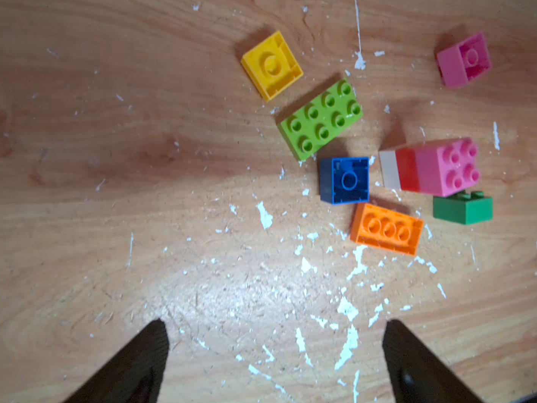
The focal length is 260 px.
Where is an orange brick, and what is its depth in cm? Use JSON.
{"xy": [384, 229], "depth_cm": 22.1}
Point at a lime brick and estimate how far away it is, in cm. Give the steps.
Position in the image: (334, 111)
Edges: (288, 144), (355, 96)
Size in the image = √((355 - 288)² + (144 - 96)²) = 82 px
Real size ≈ 6.6 cm
Depth = focal length × real size / size in the image = 260 × 6.6 / 82 = 20.9 cm
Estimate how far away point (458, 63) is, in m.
0.211
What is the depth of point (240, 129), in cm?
18.4
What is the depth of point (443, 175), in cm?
17.0
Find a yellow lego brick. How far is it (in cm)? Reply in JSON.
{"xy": [271, 65], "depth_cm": 18.0}
